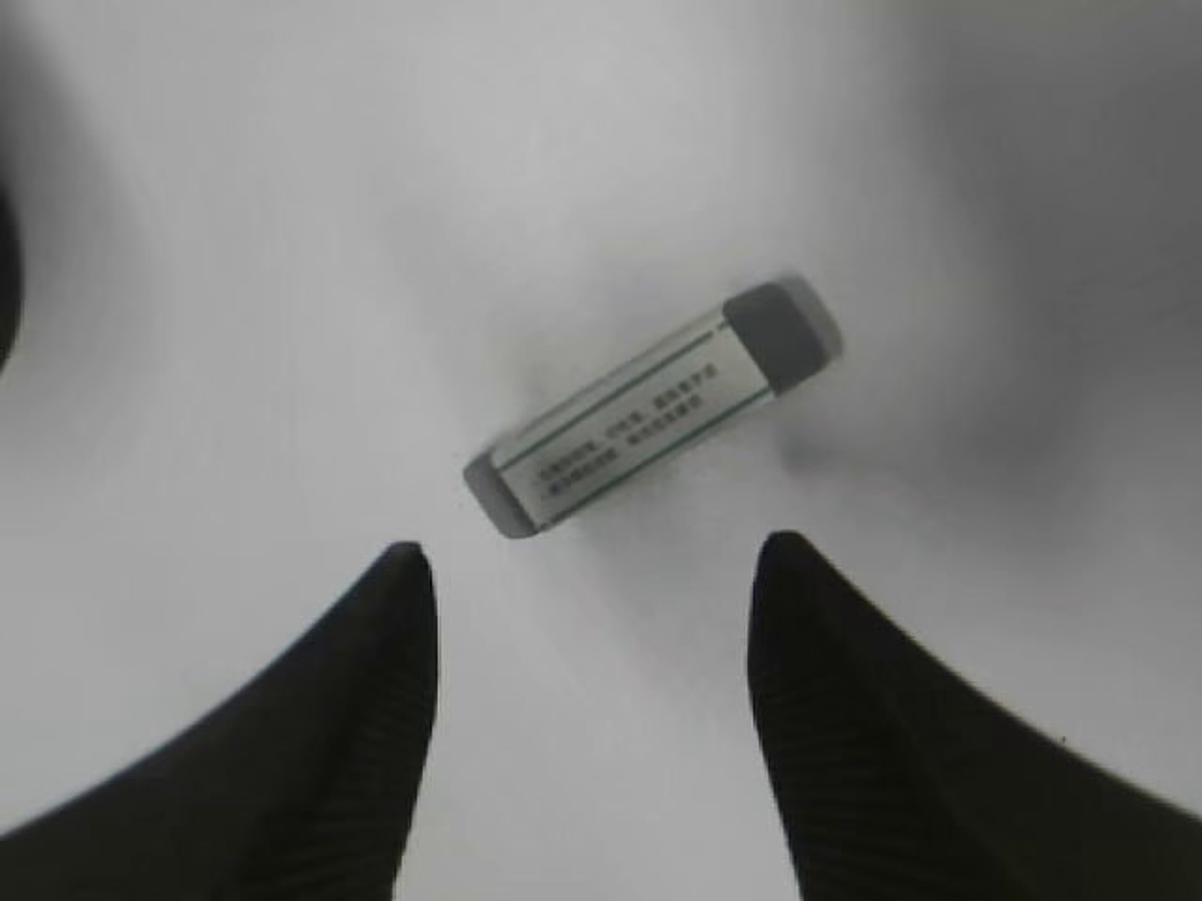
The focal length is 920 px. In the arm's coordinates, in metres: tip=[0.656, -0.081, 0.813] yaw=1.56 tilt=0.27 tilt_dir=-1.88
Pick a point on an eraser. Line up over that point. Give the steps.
Eraser: at (654, 408)
Where the gripper would land: (652, 485)
Offset right in the picture ≈ 0.002 m
Offset up in the picture ≈ 0.018 m
Picture right, in the arm's axes = (cos(yaw), sin(yaw)) = (cos(1.56), sin(1.56)) = (0.011, 1.000)
Picture up, in the arm's axes = (-sin(yaw), cos(yaw)) = (-1.000, 0.011)
Move = offset right × picture right + offset up × picture up = 0.002 × (0.011, 1.000) + 0.018 × (-1.000, 0.011) = (-0.018, 0.002) m
New position = tip + move = (0.656, -0.081) + (-0.018, 0.002) = (0.638, -0.079) m
Length of the move = √((-0.018)² + 0.002²) = 0.018 m
Lined up before moving (within 0.02 m)? 0.018 < 0.02, so yes
